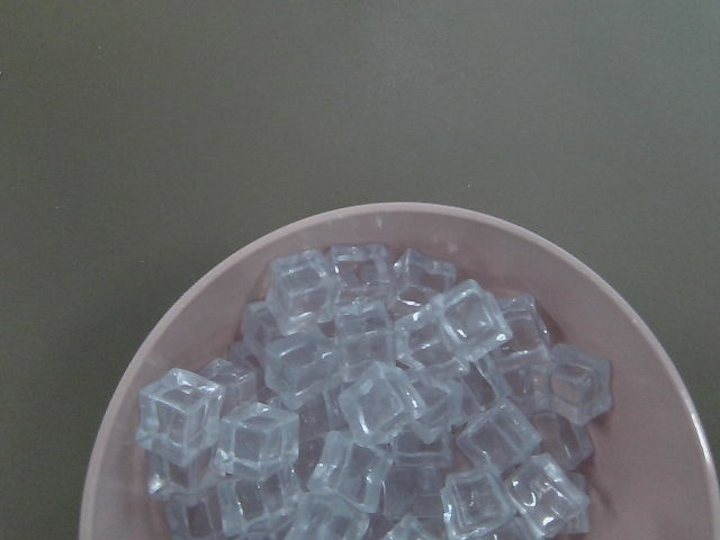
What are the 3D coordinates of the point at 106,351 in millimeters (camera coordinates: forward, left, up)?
(262, 127, -39)

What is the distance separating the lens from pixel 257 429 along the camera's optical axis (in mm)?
205

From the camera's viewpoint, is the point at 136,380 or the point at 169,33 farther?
the point at 169,33

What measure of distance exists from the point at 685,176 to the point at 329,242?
233mm

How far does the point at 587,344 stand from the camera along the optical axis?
0.213 m

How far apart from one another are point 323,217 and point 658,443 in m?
0.151

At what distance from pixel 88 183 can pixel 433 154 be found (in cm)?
19.1

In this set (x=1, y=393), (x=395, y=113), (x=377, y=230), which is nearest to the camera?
(x=377, y=230)

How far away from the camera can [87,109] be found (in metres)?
0.293

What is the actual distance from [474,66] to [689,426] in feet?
0.751

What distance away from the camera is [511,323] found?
21.9 centimetres

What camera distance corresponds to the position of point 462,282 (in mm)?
216

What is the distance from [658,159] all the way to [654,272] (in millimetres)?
71

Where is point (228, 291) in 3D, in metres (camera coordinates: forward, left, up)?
(0.201, 0.050, -0.007)

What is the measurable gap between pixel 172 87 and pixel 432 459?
245 mm

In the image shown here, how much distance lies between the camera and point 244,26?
0.314 metres

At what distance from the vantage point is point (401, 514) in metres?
0.210

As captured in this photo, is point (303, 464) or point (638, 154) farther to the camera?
point (638, 154)

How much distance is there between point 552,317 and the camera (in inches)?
8.61

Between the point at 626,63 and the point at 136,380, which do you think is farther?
the point at 626,63

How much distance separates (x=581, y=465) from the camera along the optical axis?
0.735ft

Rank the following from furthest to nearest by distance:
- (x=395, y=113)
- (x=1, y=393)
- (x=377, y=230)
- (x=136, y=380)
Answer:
(x=395, y=113) → (x=1, y=393) → (x=377, y=230) → (x=136, y=380)

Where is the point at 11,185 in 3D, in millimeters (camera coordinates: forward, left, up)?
(280, 187, 47)
